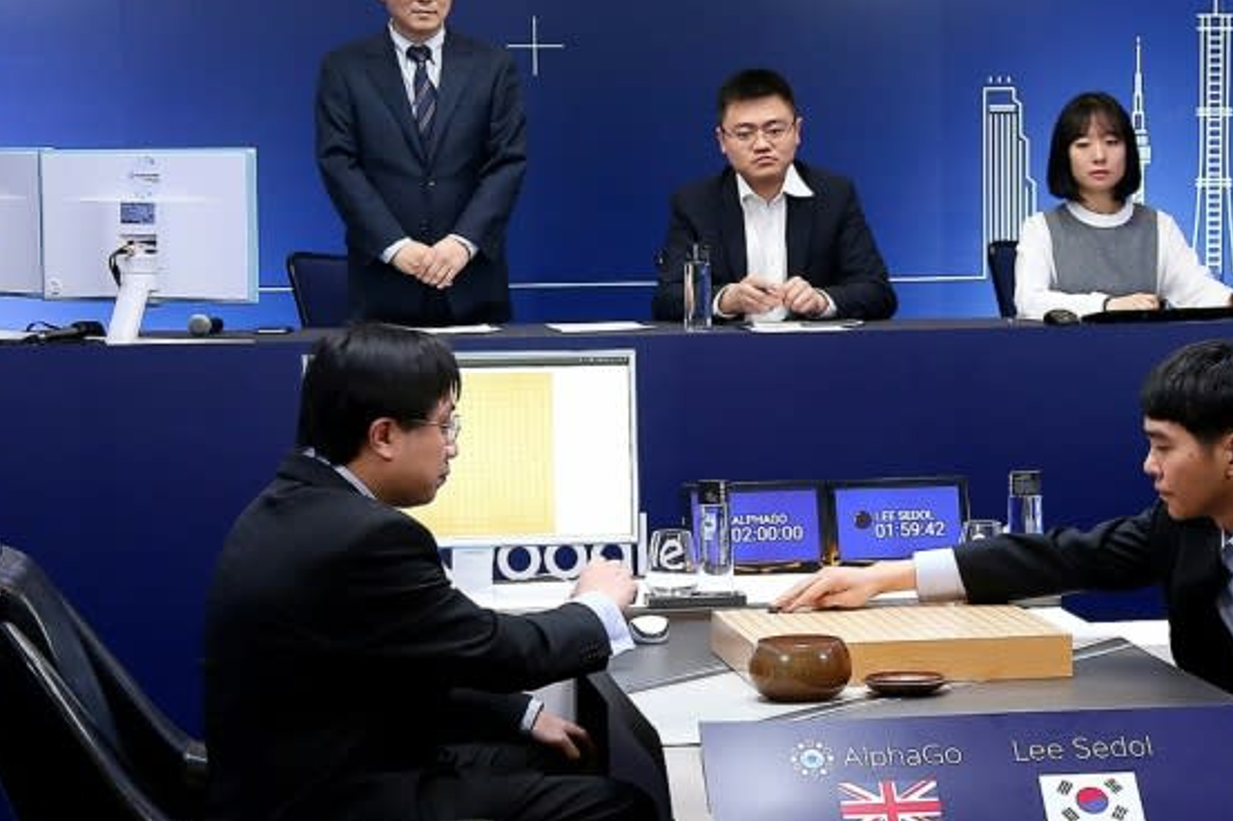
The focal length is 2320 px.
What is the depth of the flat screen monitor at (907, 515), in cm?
411.7
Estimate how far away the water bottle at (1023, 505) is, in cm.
417.2
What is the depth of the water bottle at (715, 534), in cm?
402.3
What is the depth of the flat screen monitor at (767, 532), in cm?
411.7
